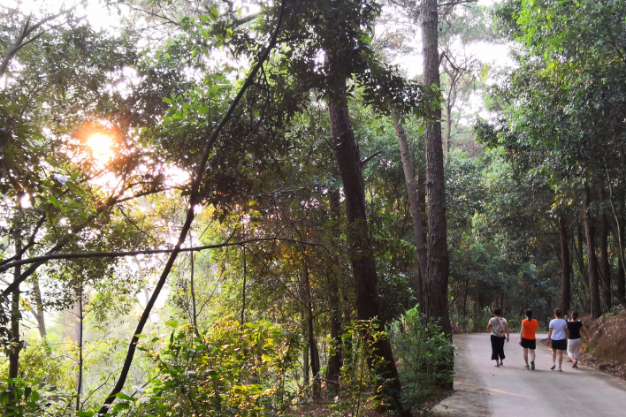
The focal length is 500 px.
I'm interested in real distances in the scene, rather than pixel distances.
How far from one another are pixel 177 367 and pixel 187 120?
10.7 feet

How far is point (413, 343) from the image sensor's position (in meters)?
9.89

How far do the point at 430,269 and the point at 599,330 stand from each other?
937 cm

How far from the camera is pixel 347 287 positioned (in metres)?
10.2

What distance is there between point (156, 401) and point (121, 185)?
195 inches

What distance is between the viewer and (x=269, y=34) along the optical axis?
601 centimetres

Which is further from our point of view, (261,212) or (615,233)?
(615,233)

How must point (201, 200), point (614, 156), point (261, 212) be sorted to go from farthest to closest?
point (614, 156)
point (261, 212)
point (201, 200)

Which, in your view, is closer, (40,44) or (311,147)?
(311,147)

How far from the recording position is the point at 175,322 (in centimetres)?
390

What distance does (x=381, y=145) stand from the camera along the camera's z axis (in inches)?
768

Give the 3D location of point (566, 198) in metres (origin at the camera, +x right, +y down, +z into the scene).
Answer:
(9.02, -0.36, 17.16)

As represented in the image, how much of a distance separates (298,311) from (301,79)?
8975mm

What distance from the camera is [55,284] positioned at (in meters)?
12.3

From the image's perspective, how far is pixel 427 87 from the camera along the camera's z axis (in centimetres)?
655

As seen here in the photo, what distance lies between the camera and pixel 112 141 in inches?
326

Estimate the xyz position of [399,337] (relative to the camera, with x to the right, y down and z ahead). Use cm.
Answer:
(198, 298, 1118)

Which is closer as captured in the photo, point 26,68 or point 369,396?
point 369,396

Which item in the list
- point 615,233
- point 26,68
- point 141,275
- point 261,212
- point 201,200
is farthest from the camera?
point 615,233

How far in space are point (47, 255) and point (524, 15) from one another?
39.7 ft

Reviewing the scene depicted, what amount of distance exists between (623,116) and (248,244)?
872cm

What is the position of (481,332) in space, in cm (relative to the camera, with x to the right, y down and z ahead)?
(1210, 892, 3459)

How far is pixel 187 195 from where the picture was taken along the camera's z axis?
588 centimetres
